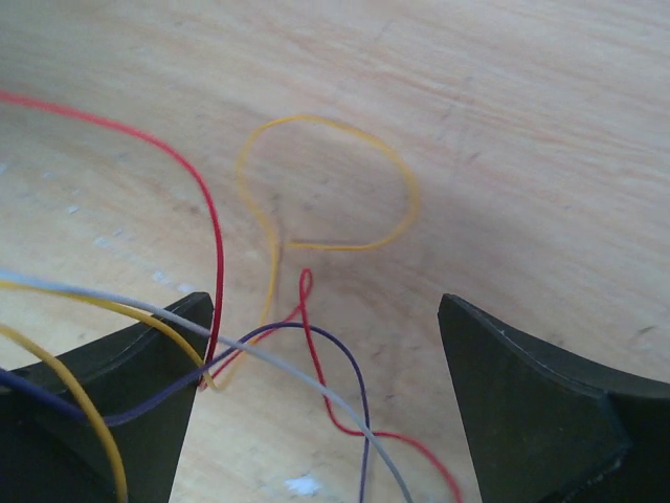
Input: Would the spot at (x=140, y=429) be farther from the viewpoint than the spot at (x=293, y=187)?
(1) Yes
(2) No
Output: (2)
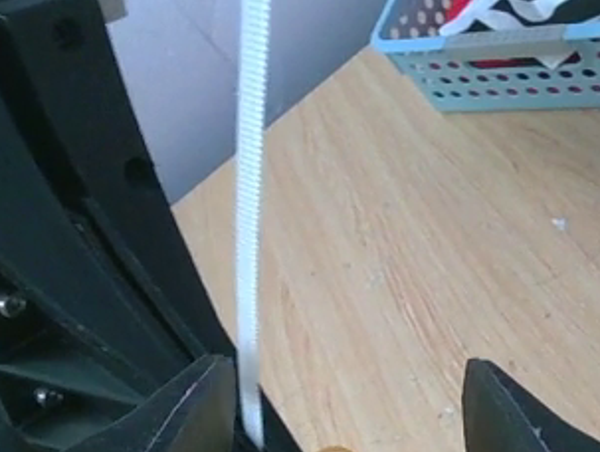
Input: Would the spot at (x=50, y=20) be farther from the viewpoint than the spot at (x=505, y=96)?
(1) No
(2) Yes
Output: (1)
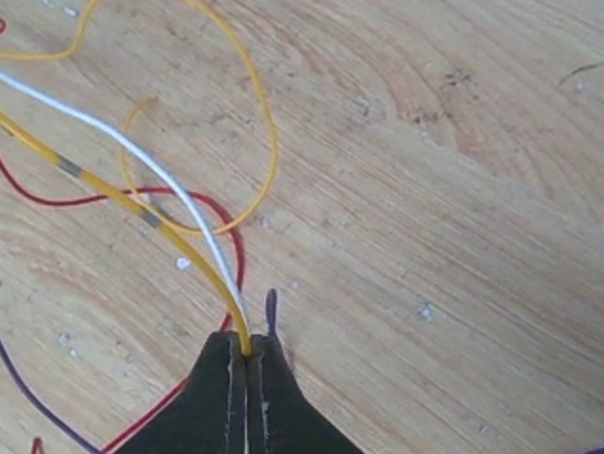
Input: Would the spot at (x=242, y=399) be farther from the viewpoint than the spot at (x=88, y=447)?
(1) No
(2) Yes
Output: (1)
